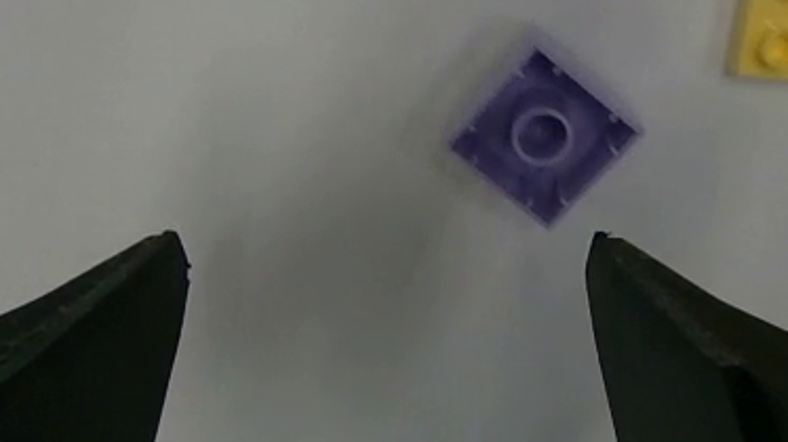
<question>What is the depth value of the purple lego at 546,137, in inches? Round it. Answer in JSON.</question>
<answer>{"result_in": 7}</answer>
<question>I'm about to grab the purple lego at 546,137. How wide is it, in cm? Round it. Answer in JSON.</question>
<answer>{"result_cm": 3}</answer>
